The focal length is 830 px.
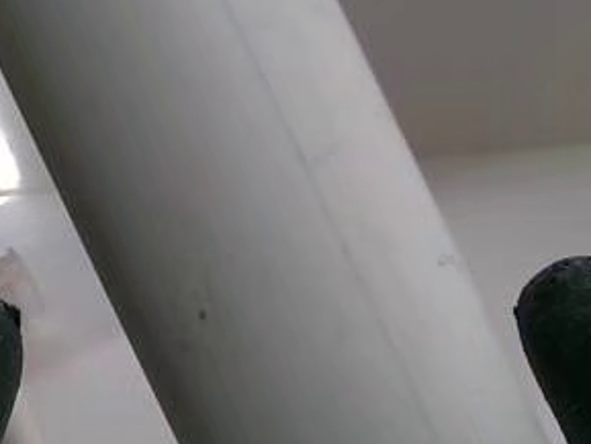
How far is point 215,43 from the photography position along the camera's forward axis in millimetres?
70

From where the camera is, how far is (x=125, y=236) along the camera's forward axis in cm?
7.3

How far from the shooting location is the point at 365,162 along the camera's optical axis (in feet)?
0.25

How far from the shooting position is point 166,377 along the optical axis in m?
0.07

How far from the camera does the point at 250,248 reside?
0.07m

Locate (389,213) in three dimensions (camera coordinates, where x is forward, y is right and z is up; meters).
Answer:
(0.076, 0.008, 0.001)

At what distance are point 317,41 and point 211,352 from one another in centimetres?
2.9

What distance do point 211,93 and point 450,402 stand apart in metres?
0.03

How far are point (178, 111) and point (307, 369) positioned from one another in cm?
2.4

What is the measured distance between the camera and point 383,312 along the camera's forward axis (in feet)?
0.24

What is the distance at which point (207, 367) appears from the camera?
7.3 cm

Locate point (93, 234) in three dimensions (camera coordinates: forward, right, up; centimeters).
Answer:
(7.5, -1.9, -0.1)

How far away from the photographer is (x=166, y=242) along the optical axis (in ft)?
0.23

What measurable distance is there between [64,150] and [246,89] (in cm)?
1.8

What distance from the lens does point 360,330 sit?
7.3cm

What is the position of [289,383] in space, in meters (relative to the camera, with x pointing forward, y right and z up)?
(0.071, -0.001, -0.014)

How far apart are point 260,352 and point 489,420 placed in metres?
0.02
